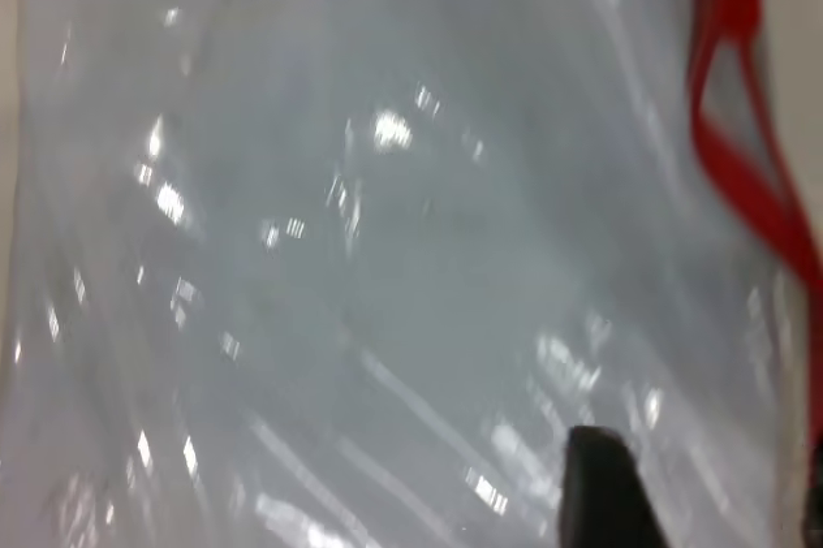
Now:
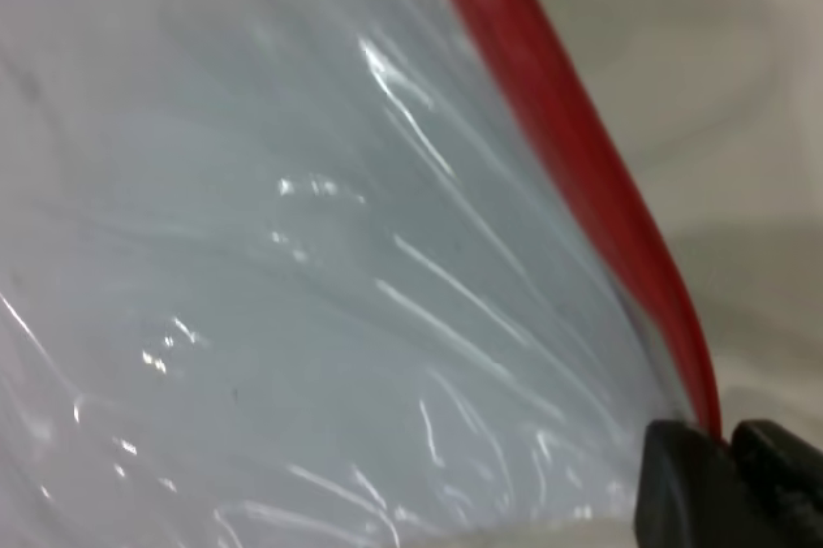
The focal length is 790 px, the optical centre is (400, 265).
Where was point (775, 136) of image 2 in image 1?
out of view
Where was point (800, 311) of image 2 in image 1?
out of view
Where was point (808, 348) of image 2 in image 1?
out of view
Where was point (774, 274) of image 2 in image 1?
out of view
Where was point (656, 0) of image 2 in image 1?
out of view
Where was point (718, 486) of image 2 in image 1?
on the gripper
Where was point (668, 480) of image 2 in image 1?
on the gripper
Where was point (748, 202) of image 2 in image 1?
out of view
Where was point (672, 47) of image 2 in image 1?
out of view
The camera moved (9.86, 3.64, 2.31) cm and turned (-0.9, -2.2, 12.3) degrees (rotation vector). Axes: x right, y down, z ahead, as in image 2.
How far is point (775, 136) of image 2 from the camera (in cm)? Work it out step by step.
Same point in image 1: out of view, so can't triangulate
Depth by eye: about 16.6 cm
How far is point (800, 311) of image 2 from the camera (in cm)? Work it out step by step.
Same point in image 1: out of view, so can't triangulate
Depth by eye: about 16.3 cm
